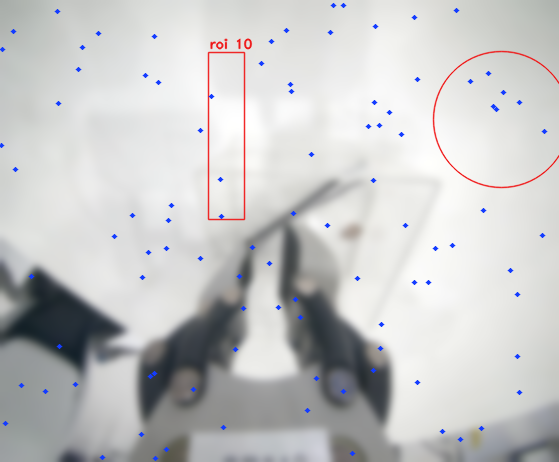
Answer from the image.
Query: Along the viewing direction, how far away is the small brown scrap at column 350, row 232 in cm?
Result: Approximately 14.2 cm
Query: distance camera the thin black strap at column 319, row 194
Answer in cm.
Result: Approximately 12.5 cm
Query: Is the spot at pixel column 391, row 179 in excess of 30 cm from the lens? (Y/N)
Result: N
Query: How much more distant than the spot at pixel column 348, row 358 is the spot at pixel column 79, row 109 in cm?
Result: Approximately 4.7 cm
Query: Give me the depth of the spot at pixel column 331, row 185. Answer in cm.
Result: Approximately 12.3 cm
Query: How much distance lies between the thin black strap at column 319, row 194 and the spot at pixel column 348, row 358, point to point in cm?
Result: Approximately 8.8 cm
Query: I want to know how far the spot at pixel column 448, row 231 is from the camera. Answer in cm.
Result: Approximately 13.4 cm
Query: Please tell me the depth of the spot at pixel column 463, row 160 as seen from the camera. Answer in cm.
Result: Approximately 10.9 cm
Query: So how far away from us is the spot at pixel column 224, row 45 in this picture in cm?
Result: Approximately 9.1 cm
